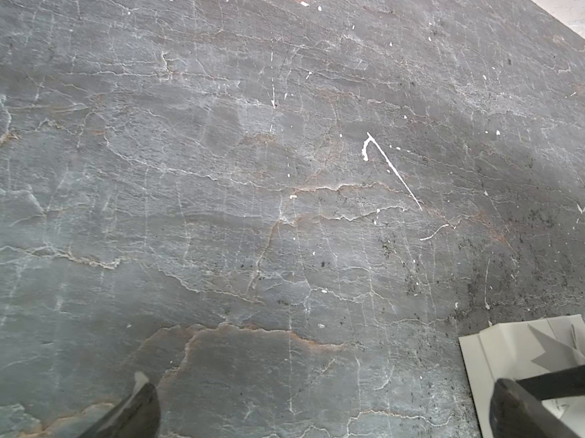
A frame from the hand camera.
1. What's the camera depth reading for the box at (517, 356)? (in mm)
Looks like 191 millimetres.
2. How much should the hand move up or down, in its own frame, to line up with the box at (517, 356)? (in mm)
You'd move 64 millimetres down.
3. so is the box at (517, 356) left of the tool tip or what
Nope.
